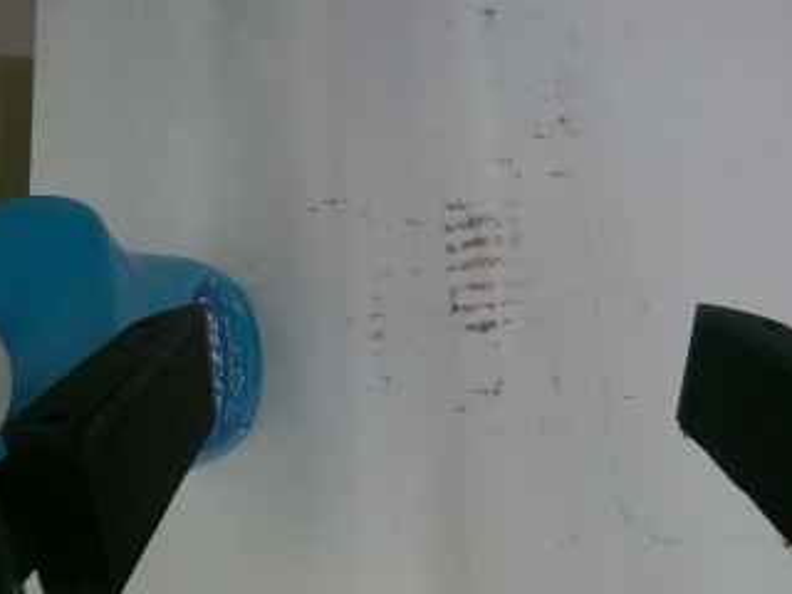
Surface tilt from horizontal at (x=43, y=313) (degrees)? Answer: 51°
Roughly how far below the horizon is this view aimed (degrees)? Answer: 82°
